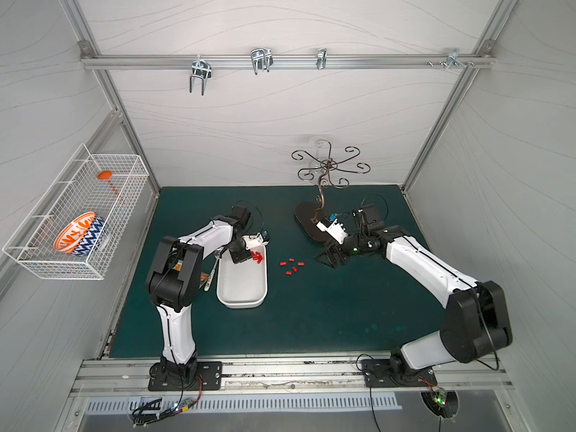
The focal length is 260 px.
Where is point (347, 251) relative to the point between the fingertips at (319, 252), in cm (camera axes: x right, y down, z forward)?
6.2, -1.8, -9.6
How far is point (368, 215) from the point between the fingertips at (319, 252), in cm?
22.2
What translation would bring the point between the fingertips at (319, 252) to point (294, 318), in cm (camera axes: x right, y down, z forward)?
-8.0, 21.9, 1.8
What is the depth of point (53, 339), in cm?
67.0
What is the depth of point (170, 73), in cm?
86.2
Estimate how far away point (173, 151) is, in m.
1.104
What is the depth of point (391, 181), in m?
1.249
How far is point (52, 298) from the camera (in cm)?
67.9
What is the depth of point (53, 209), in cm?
64.1
